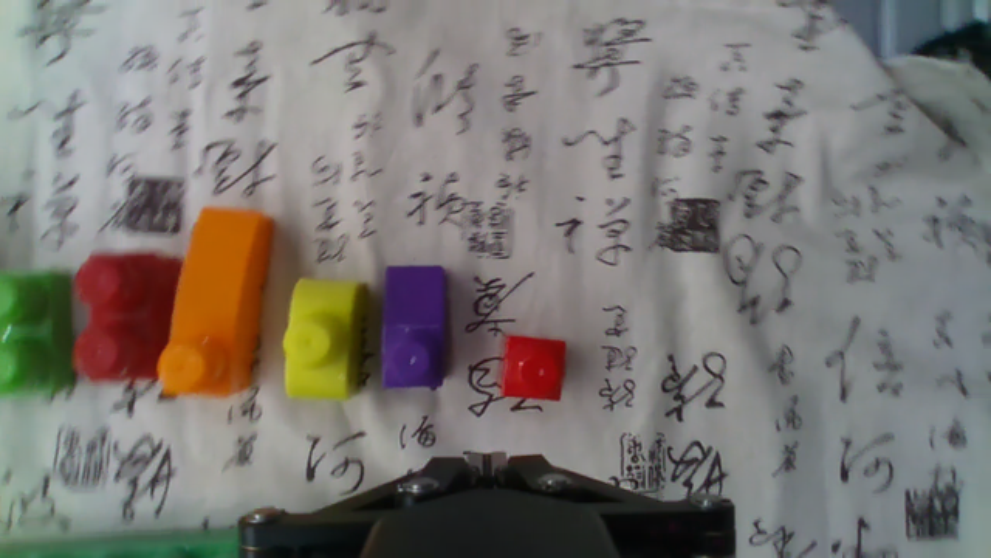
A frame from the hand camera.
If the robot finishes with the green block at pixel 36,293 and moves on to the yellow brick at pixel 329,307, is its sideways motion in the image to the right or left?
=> Right
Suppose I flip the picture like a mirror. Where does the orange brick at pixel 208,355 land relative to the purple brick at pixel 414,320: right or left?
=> Right
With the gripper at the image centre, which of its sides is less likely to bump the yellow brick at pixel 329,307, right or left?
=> Right
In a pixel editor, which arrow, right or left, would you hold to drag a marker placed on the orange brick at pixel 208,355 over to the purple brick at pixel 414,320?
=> Right
